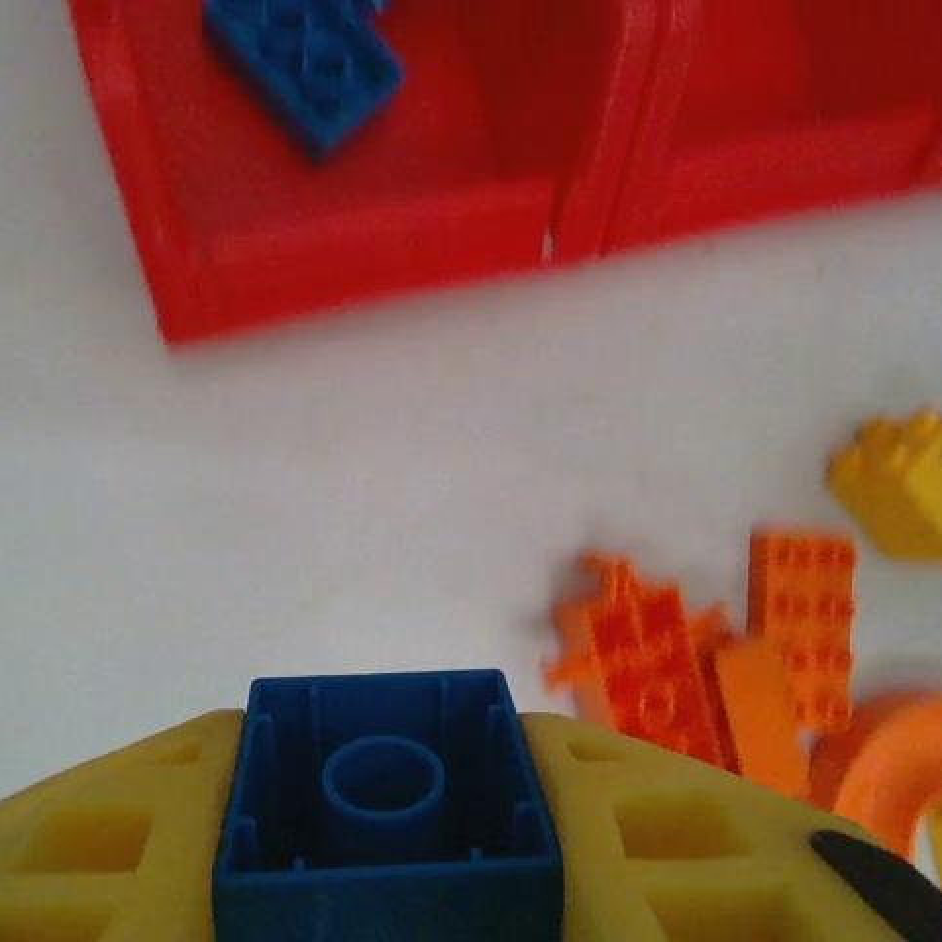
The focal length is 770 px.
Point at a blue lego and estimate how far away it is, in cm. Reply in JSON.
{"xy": [389, 819], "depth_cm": 8.0}
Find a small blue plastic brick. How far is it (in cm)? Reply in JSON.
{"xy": [311, 57], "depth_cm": 20.6}
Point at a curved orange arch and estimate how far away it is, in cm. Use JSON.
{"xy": [878, 774], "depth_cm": 24.3}
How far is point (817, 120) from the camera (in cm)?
25.8
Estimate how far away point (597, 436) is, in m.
0.243
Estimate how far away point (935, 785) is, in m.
0.246
